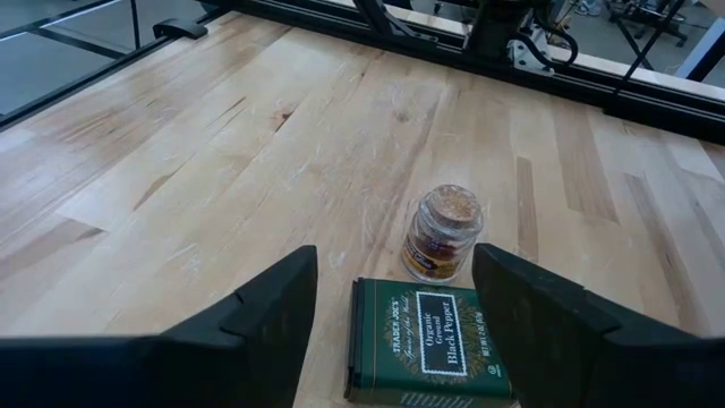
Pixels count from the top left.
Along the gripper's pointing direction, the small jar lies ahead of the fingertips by 0.095 m.
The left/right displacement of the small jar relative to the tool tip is 0.038 m right.
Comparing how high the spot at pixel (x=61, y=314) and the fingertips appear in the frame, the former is lower.
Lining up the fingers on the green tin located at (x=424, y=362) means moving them 0.019 m right and 0.074 m down.
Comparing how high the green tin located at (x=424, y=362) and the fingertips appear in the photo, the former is lower.
